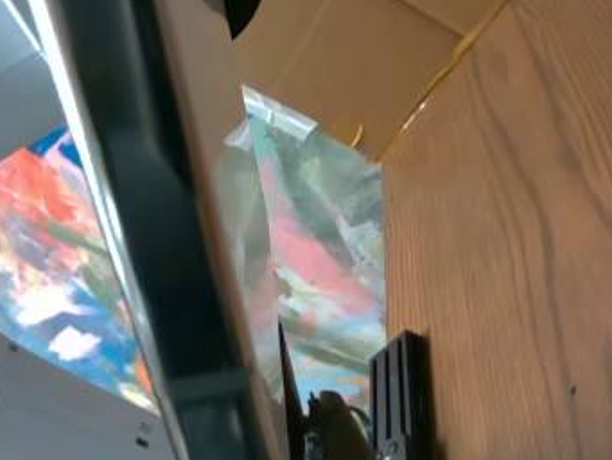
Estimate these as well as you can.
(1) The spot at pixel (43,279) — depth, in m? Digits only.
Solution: 1.149
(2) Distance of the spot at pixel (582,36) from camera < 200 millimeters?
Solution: No.
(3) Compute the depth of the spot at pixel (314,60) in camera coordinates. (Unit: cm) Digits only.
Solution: 76.4
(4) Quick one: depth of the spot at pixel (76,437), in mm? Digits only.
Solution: 306
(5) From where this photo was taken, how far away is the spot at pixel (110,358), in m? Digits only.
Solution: 1.317
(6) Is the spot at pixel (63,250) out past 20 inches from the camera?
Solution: Yes.
